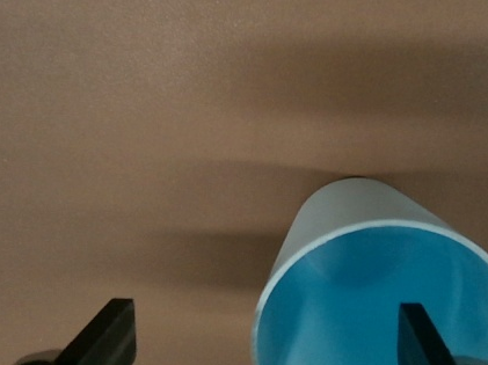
**Question:** I need to center on the blue cup. Shift left or right?
**Answer:** right

**Question:** In the direction the gripper is pointing, how far off is the blue cup?
**Answer:** 44 mm

